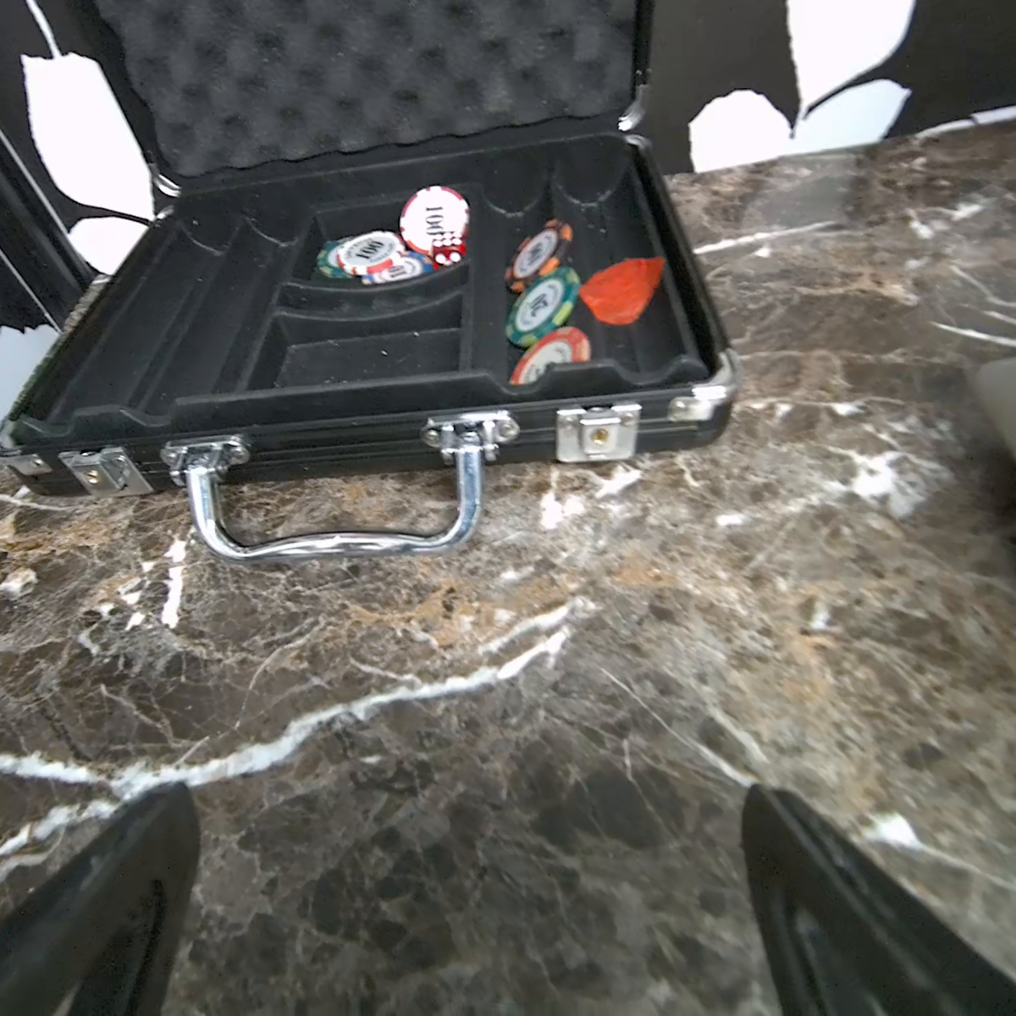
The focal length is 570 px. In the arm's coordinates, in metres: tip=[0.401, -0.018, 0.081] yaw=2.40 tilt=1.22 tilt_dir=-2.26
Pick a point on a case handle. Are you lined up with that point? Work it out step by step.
Case handle: pixel (336, 544)
Spot straight below the gripper: (502, 896)
Offset right in the picture ≈ -0.055 m
Offset up in the picture ≈ 0.102 m
Picture right, in the arm's axes = (cos(yaw), sin(yaw)) = (cos(2.40), sin(2.40)) = (-0.737, 0.675)
Picture up, in the arm's axes = (-sin(yaw), cos(yaw)) = (-0.675, -0.737)
Move = offset right × picture right + offset up × picture up = -0.055 × (-0.737, 0.675) + 0.102 × (-0.675, -0.737) = (-0.028, -0.112) m
Goal = tip + move = (0.401, -0.018) + (-0.028, -0.112) = (0.373, -0.130) m
Length of the move = √((-0.028)² + (-0.112)²) = 0.115 m
Lined up (within 0.02 m)? 0.115 ≥ 0.02, so no
